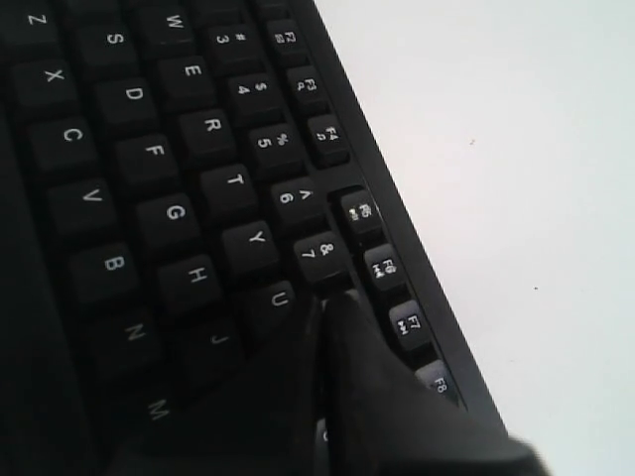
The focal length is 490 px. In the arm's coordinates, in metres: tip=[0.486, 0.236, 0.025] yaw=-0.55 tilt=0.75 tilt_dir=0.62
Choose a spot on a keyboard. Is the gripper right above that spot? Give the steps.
Keyboard: at (148, 149)
Spot straight below the gripper: (298, 358)
Offset right in the image ≈ -0.046 m
Offset up in the image ≈ 0.056 m
Image right, in the arm's axes = (cos(yaw), sin(yaw)) = (cos(-0.55), sin(-0.55)) = (0.853, -0.523)
Image up, in the arm's axes = (-sin(yaw), cos(yaw)) = (0.523, 0.853)
Move = offset right · image right + offset up · image up = -0.046 · (0.853, -0.523) + 0.056 · (0.523, 0.853) = (-0.010, 0.072) m
New position = tip + move = (0.486, 0.236) + (-0.010, 0.072) = (0.476, 0.308) m
Distance to move = √((-0.010)² + 0.072²) = 0.073 m
Lined up (within 0.02 m)? 0.073 ≥ 0.02, so no
